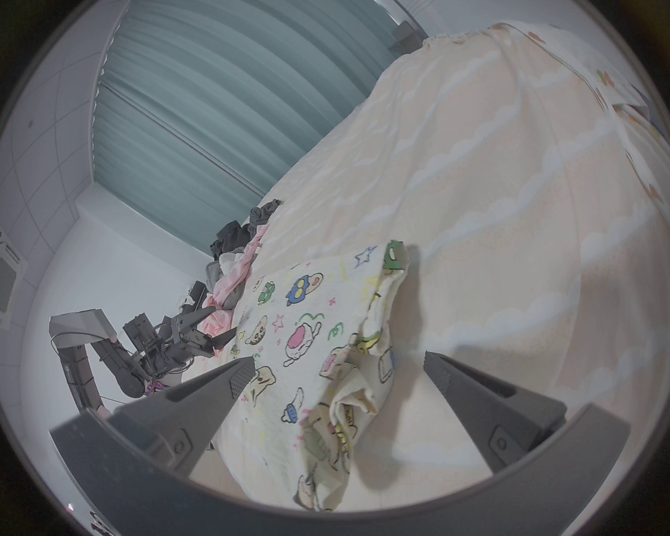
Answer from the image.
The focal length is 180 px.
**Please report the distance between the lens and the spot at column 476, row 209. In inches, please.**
4.6

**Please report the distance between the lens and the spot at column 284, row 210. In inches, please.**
24.6

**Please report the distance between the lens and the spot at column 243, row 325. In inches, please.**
11.1

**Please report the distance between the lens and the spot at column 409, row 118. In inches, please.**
7.5

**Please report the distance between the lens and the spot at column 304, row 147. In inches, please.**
49.1

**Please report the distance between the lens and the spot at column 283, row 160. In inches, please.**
52.9

